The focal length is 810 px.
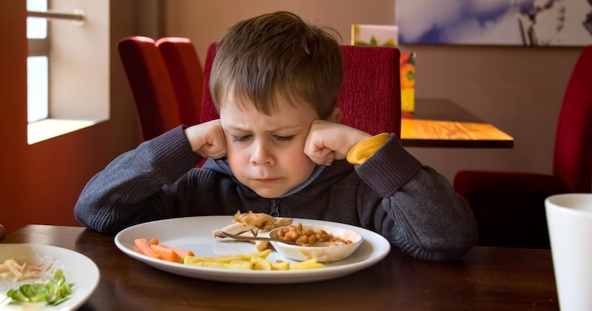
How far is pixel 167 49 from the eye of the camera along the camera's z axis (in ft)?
10.4

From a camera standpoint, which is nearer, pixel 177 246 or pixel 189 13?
pixel 177 246

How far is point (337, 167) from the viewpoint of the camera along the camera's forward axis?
1429mm

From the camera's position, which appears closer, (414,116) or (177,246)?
(177,246)

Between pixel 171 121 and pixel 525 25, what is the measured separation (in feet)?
8.02

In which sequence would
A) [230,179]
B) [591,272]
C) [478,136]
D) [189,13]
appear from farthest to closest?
[189,13] → [478,136] → [230,179] → [591,272]

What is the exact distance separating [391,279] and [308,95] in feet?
1.47

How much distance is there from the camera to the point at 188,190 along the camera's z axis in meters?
1.49

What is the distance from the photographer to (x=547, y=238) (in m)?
3.05

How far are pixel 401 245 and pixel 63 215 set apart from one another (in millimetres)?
2039

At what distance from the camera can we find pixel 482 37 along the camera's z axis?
14.5ft

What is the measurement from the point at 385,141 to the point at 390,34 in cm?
225

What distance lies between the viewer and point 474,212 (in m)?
3.19

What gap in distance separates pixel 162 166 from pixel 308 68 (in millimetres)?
291

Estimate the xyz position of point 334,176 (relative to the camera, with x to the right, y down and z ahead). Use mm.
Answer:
(69, 37, 1438)

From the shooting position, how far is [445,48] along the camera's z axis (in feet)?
14.7

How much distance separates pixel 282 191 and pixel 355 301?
463mm

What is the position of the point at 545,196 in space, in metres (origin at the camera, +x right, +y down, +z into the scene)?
(0.98, 0.16, 3.19)

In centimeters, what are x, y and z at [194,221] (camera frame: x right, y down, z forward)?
(-15, 10, 121)

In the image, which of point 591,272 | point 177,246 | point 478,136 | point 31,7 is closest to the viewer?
point 591,272

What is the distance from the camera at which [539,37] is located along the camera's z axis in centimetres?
439

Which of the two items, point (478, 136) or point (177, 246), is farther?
point (478, 136)

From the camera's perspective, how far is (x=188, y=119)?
3158mm
